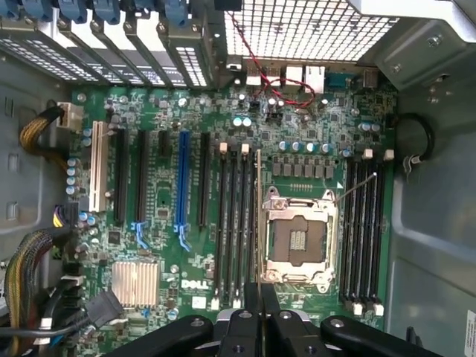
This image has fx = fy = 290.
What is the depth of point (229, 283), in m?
0.29
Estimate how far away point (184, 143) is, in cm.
28.2
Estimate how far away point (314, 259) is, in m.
0.29
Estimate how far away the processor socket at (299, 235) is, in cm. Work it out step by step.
Real size ≈ 8.2 cm
Opposite edges: (298, 282), (300, 199)
Apparent size = √((300 − 298)² + (282 − 199)²) = 83 px
Depth = focal length × real size ÷ apparent size = 290 × 8.2 ÷ 83 = 28.7 cm
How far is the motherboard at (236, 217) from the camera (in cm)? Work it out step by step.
Real size ≈ 30.8 cm
Opposite edges: (78, 221), (390, 214)
Apparent size = √((390 − 78)² + (221 − 214)²) = 312 px
Depth = focal length × real size ÷ apparent size = 290 × 30.8 ÷ 312 = 28.6 cm
